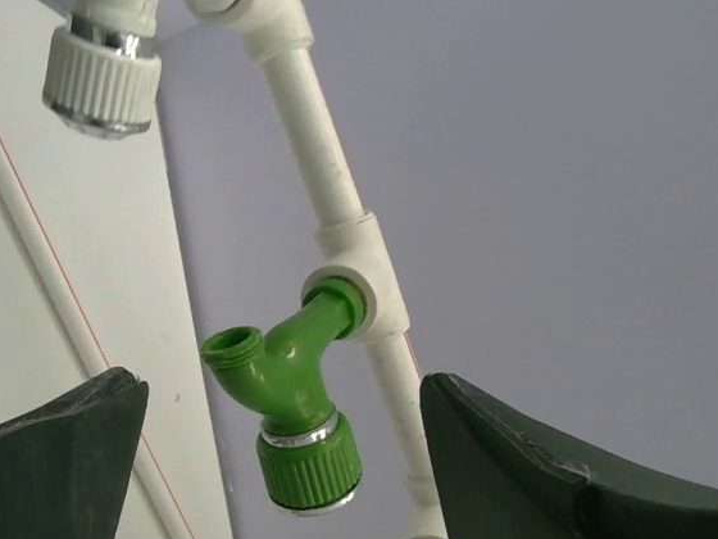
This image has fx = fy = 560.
To be in line with the green faucet, the fingertips should slide 6 mm to the left.
Measured along the approach axis, the fingertips are short of the green faucet by 19 mm.
